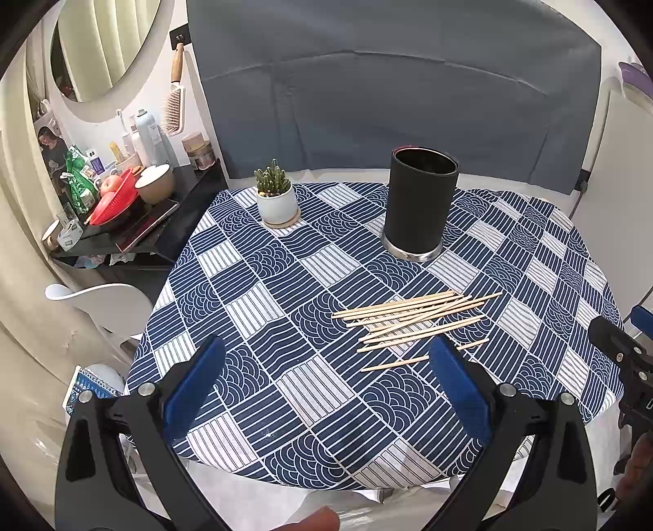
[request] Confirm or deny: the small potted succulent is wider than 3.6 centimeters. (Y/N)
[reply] Y
